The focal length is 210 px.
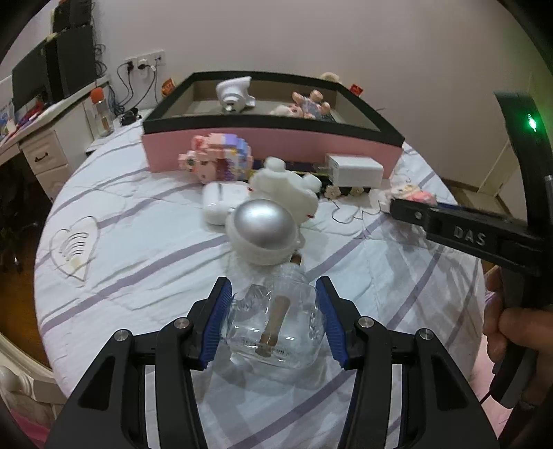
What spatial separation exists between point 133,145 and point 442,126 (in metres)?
1.99

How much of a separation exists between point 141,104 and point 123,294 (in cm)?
127.5

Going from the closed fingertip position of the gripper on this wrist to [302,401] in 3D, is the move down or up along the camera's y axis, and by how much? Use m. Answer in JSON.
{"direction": "down", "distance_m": 0.063}

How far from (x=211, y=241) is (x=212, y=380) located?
9.6 centimetres

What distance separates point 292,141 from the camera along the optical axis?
0.19 m

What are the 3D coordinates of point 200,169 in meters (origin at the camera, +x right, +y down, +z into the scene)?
(-0.061, -0.050, 0.172)

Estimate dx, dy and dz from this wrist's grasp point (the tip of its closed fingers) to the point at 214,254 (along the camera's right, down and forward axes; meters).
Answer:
(-0.040, -0.016, 0.015)

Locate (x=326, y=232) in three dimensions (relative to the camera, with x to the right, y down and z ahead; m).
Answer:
(0.045, 0.004, 0.171)

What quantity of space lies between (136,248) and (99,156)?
0.18m

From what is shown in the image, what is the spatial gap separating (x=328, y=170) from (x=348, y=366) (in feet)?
0.58

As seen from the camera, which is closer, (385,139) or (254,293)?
(254,293)

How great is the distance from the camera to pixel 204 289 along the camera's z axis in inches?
5.06

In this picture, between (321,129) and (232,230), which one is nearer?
(232,230)

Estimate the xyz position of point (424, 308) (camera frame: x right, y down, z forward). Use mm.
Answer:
(124, 65, 130)

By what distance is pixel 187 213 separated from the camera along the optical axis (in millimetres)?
166

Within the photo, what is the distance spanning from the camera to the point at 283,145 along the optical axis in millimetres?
195

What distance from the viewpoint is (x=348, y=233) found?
17.3cm

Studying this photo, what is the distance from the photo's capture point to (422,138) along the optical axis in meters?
1.29

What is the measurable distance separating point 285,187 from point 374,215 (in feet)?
0.35

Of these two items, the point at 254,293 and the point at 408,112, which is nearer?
the point at 254,293

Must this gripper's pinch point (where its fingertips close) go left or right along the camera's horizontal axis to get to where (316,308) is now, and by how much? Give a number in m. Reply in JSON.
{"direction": "right", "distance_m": 0.024}

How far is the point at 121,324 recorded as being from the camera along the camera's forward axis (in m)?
0.10

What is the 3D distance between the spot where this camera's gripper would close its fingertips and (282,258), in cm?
1.7

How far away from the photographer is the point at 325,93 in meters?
0.35

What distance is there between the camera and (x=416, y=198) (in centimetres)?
15.4

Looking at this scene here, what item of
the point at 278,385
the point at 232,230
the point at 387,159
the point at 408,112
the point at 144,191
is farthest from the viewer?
the point at 408,112

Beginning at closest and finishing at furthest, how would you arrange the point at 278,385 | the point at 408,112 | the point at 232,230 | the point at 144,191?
the point at 278,385 → the point at 232,230 → the point at 144,191 → the point at 408,112
